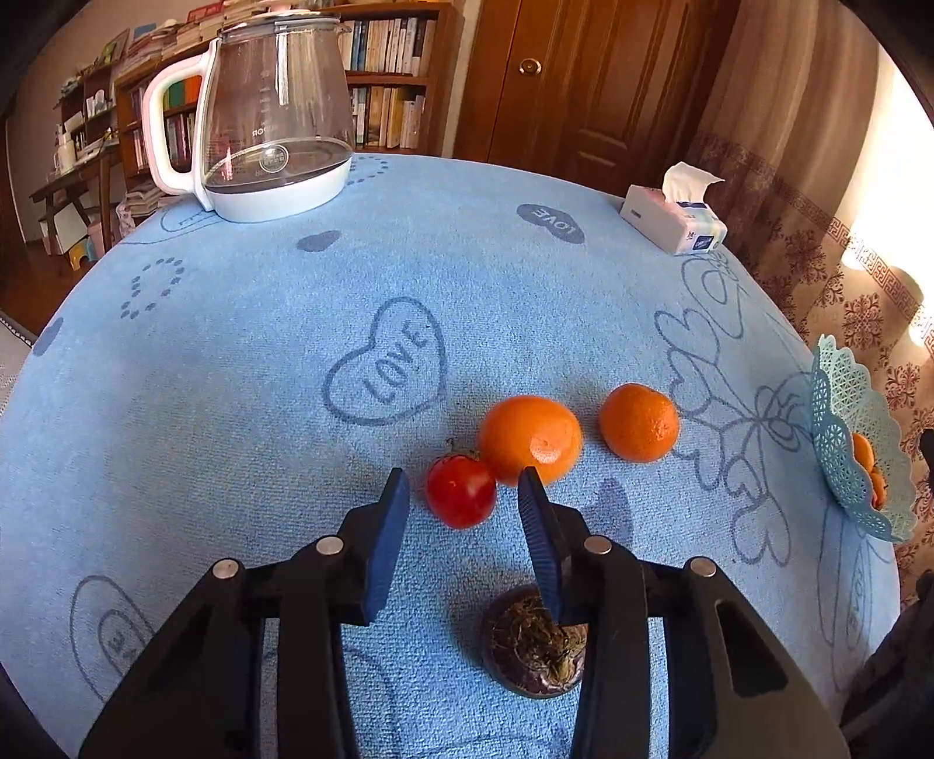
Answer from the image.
Tell me if the small red tomato is wider than 3.6 centimeters. True or false? false
Next: the small red tomato or the blue cloth, which is closer to the camera? small red tomato
Please estimate how far the small red tomato at column 459, row 486 lies from the blue cloth at column 232, row 386. In cm, please. Leave out the unit. 11.7
